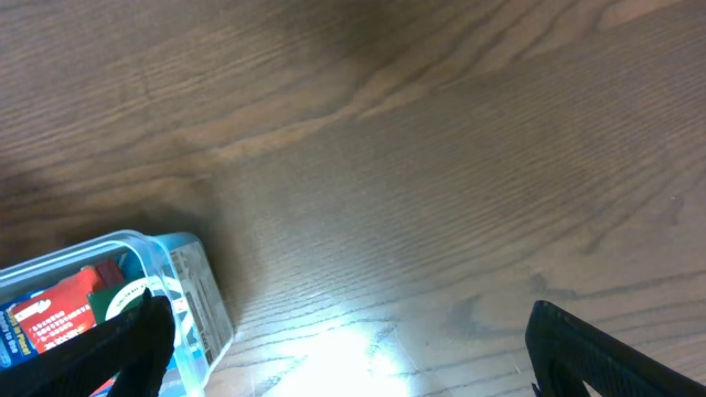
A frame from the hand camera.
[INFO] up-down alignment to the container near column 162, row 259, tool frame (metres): down by 0.074
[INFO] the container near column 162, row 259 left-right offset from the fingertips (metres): left by 0.133
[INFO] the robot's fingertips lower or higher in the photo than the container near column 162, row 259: lower
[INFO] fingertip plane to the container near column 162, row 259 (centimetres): 13.8
